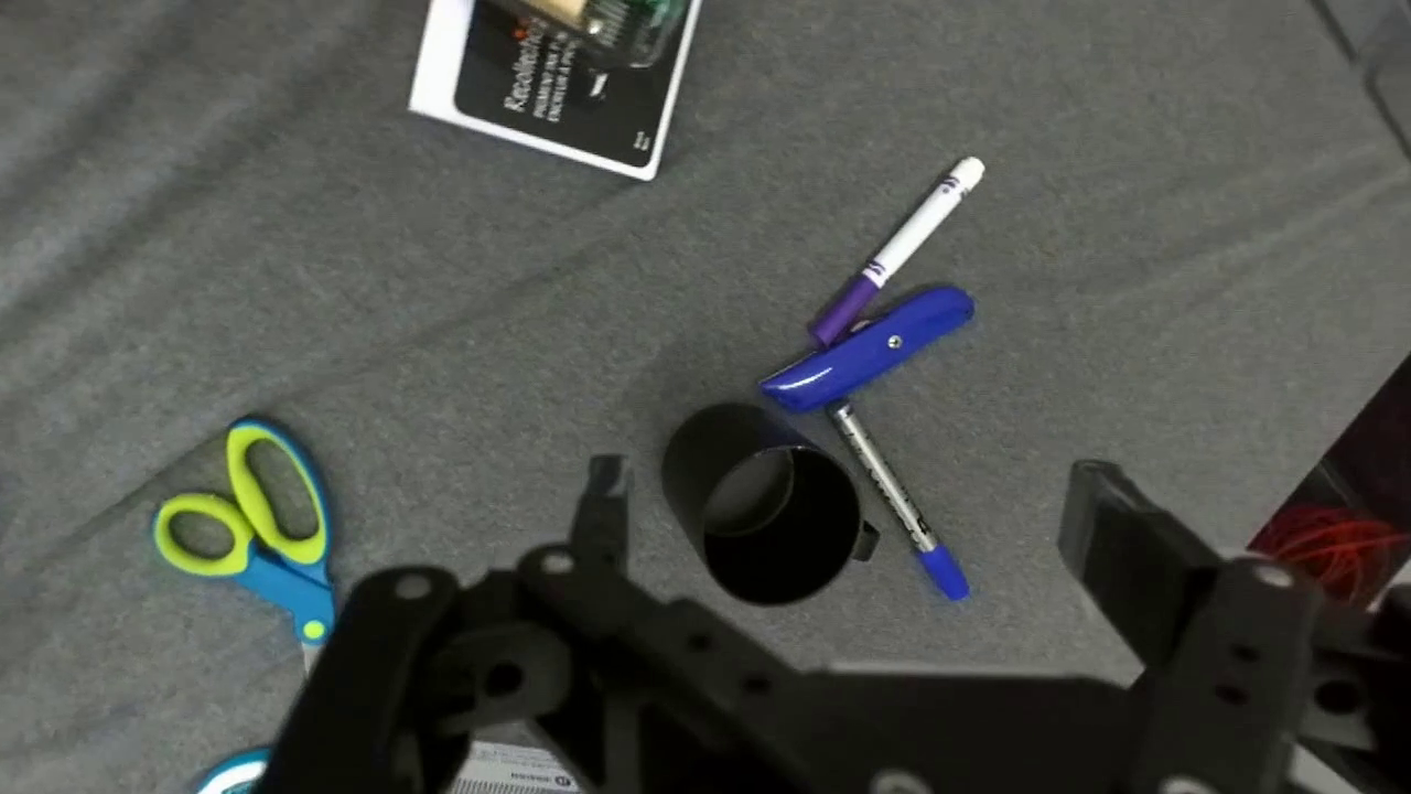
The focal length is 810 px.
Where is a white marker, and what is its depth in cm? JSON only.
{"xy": [919, 233], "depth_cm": 47.5}
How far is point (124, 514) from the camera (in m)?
0.405
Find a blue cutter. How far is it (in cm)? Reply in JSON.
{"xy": [882, 354], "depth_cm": 48.0}
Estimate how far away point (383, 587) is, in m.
0.105
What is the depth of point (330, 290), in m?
0.407
